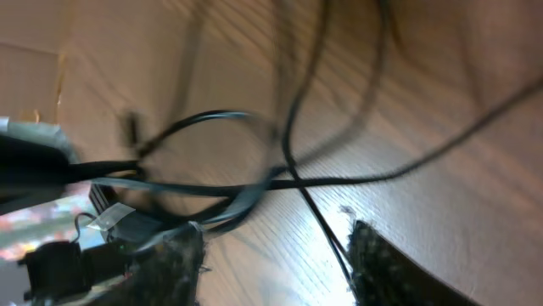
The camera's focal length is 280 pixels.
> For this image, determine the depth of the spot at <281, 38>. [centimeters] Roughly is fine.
approx. 29 centimeters
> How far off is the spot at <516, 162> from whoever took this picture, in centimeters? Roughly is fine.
approx. 18 centimeters
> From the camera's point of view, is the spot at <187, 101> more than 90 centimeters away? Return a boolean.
false
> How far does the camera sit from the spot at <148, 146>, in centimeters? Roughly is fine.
approx. 48 centimeters
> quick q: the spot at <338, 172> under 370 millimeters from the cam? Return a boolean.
true
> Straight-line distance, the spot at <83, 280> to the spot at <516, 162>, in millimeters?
approx. 556 millimeters
